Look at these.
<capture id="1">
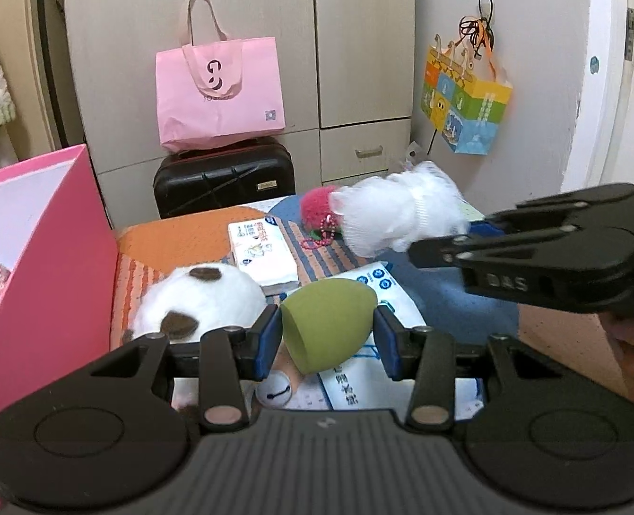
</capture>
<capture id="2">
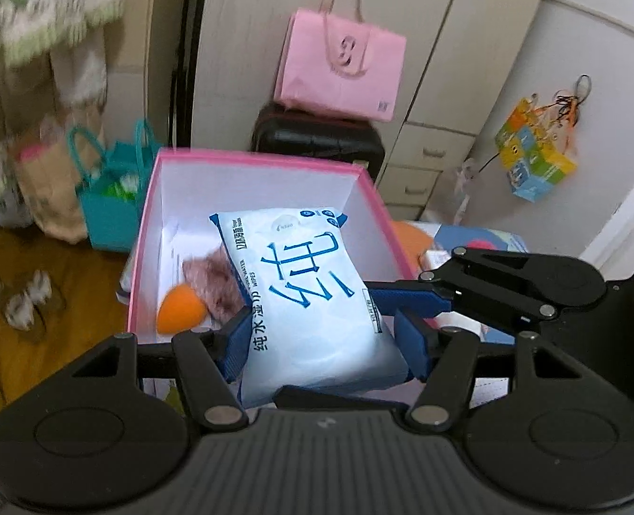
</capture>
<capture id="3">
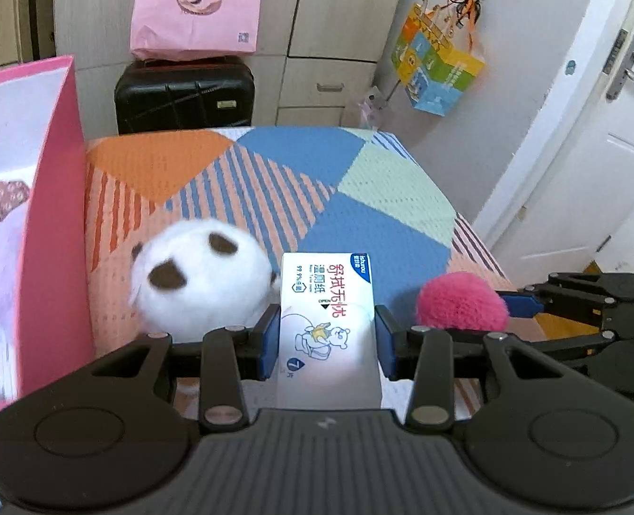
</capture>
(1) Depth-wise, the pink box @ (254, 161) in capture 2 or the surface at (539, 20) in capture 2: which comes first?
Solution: pink box @ (254, 161) in capture 2
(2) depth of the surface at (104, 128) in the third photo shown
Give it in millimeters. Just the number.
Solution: 881
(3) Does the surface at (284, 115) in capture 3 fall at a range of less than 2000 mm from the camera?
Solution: Yes.
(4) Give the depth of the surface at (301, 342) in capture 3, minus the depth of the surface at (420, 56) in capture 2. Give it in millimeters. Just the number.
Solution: -787
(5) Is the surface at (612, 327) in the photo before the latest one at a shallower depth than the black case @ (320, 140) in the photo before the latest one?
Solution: Yes.
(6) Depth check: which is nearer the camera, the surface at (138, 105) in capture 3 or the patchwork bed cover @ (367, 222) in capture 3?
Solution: patchwork bed cover @ (367, 222) in capture 3
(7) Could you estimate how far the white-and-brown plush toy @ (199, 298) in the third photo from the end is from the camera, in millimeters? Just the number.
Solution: 165
